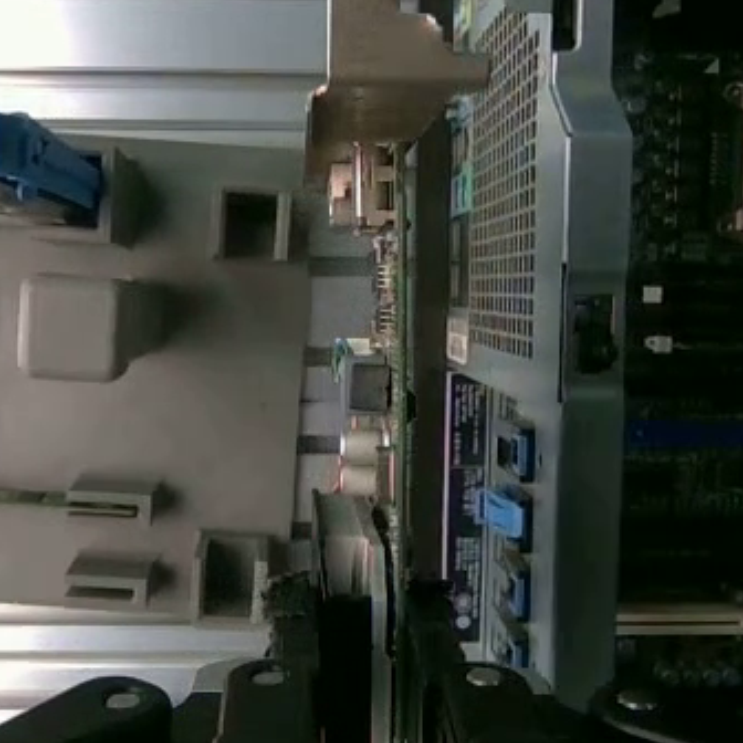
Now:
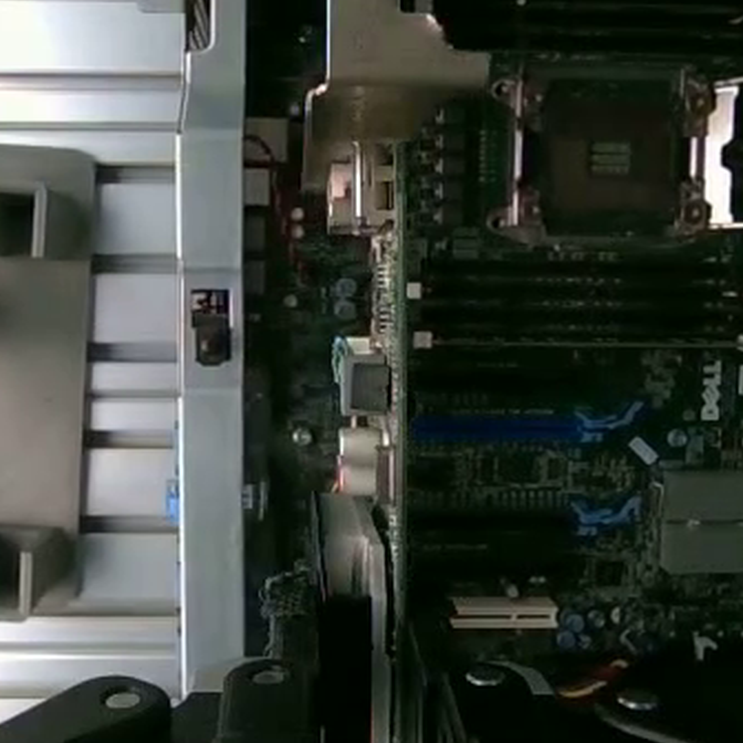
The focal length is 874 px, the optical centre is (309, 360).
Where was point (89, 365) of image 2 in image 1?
[304, 370]
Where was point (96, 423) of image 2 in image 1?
[305, 429]
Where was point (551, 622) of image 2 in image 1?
out of view
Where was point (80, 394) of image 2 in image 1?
[297, 400]
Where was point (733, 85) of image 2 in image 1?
out of view
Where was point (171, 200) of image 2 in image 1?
hidden
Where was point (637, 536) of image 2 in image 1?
out of view
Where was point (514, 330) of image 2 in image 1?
[742, 334]
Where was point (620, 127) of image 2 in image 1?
out of view
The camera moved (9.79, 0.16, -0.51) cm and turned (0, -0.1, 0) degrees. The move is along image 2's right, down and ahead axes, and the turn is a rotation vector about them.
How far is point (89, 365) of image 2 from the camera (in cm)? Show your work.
Same point in image 1: (304, 370)
Lens distortion: small
Corrected for the turn = (304, 370) rotated by (0, 0.1, 0) degrees = (306, 370)
Parallax in x = 306 - 89 = 217 px
Pixels from centre = 306 - 309 = -3 px
Depth = (focal length · move right - pixels from centre · move ahead) / parallax = (874 · 9.79 - (-3) · (-0.51)) / 217 = (8556.46 - 1.53) / 217 = 8554.93 / 217 = 39.4 cm
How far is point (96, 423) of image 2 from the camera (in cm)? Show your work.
Same point in image 1: (305, 429)
Lens distortion: small
Corrected for the turn = (305, 429) rotated by (0, 0.1, 0) degrees = (307, 429)
Parallax in x = 307 - 96 = 211 px
Pixels from centre = 307 - 309 = -2 px
Depth = (focal length · move right - pixels from centre · move ahead) / parallax = (874 · 9.79 - (-2) · (-0.51)) / 211 = (8556.46 - 1.02) / 211 = 8555.44 / 211 = 40.5 cm
